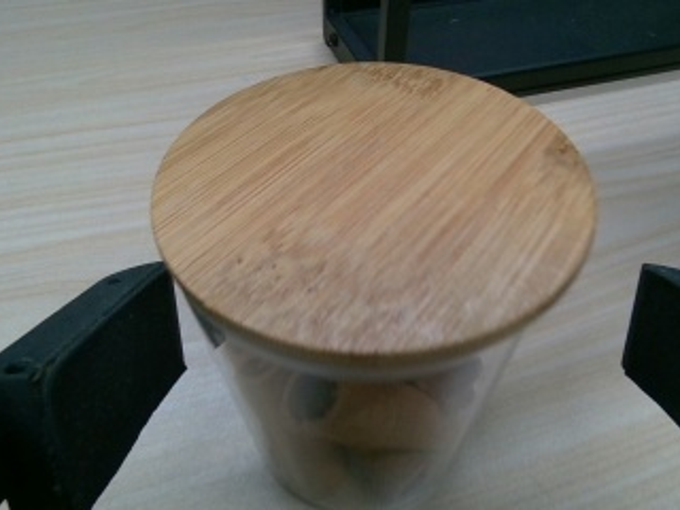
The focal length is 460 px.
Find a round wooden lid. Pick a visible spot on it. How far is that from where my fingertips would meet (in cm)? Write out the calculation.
Where the fingertips would meet: at (398, 285), depth ~ 11.4 cm
Round wooden lid: at (377, 207), depth ~ 6.6 cm
Ahead = object depth - fingertip depth = 6.6 - 11.4 = -4.8 cm
Right of the fingertips ~ -0.7 cm
Down from the fingertips ~ -1.4 cm
Straight-line distance = sqrt(ahead**2 + right**2 + down**2) = sqrt((-4.8)**2 + (-0.7)**2 + (-1.4)**2) = 5.0 cm
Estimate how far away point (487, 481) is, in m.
0.127
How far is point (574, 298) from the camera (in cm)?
16.7
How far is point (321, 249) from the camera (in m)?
0.061
